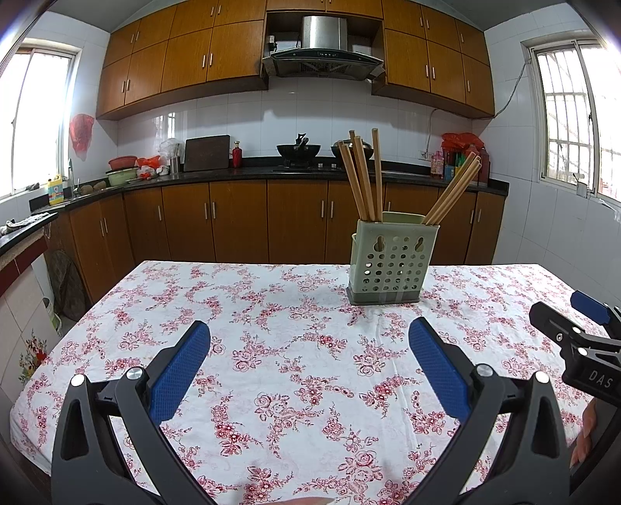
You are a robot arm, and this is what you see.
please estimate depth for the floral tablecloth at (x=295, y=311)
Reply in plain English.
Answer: The floral tablecloth at (x=295, y=311) sits about 37 cm away.
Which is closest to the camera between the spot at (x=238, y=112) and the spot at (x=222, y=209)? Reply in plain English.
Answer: It looks like the spot at (x=222, y=209) is nearer.
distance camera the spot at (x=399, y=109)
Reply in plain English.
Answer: It's roughly 176 cm from the lens.
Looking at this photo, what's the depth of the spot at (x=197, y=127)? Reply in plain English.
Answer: Somewhere near 174 cm.
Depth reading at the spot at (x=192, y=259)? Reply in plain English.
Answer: About 159 cm from the camera.
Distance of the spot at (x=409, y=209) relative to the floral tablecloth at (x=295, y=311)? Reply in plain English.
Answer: About 141 cm.
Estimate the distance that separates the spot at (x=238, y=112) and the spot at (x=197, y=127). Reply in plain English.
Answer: My estimate is 40 cm.
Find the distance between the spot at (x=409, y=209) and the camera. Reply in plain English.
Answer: I'd estimate 153 cm.
